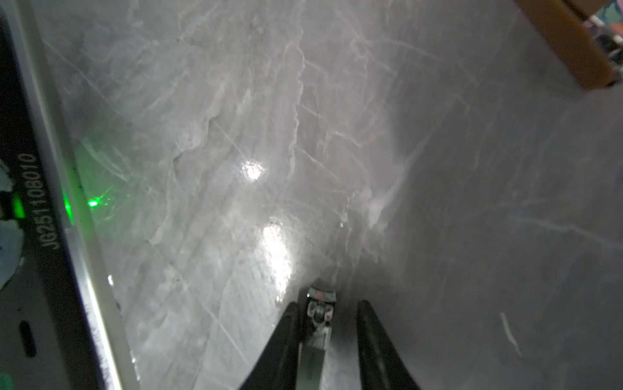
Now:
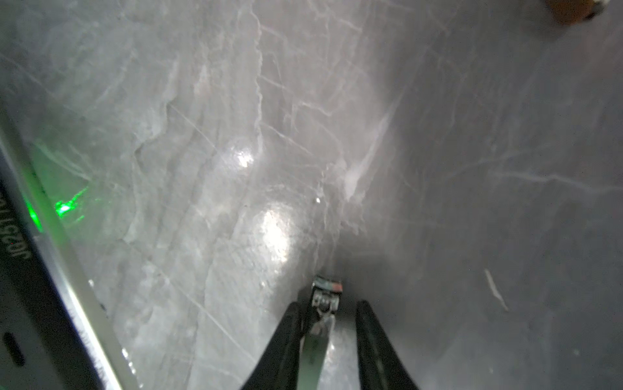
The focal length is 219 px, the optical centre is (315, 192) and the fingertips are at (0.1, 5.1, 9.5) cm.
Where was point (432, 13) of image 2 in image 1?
[463, 66]
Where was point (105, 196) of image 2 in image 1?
[139, 198]
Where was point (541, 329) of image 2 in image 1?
[556, 381]
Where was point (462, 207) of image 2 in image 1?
[481, 247]
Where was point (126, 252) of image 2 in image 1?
[150, 253]
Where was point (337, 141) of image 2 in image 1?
[365, 170]
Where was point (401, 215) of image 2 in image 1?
[421, 248]
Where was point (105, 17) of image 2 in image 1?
[165, 37]
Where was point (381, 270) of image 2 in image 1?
[398, 300]
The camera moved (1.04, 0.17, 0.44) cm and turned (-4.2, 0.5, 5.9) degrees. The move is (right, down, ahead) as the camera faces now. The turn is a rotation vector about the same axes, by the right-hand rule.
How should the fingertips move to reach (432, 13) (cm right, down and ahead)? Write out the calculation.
Match in image 1: (463, 66)
Lens distortion: small, but non-square pixels can throw off triangulation
Depth: about 8.1 cm
Right of the camera: about 4.3 cm
Down from the camera: about -6.2 cm
Offset = (right, down, depth) - fingertips = (4.3, -6.2, 8.1) - (0.1, 5.1, 9.5) = (4.2, -11.3, -1.4) cm
Would closing now pinch that exact spot? no
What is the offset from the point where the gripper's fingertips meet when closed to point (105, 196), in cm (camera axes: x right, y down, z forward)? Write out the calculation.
Match in image 1: (139, 198)
Lens distortion: small
Corrected for the turn = (139, 198) rotated by (4.2, -0.5, -5.9) degrees = (137, 200)
Disparity in x = 137 - 105 = 32 px
Pixels from centre = 137 - 315 = -178 px
Depth = (focal length * move right - pixels from centre * move ahead) / disparity = (219 * 1.04 - (-178) * 0.44) / 32 = (227.76 - (-78.32)) / 32 = 306.08 / 32 = 9.6 cm
Right of the camera = (x - centre x) * depth / focal length = (105 - 315) * 9.6 / 219 = -9.2 cm
Down from the camera = (y - centre y) * depth / focal length = (196 - 192) * 9.6 / 219 = 0.2 cm
Offset = (right, down, depth) - fingertips = (-9.2, 0.2, 9.6) - (0.1, 5.1, 9.5) = (-9.3, -4.9, 0.1) cm
Would closing now pinch that exact spot? no
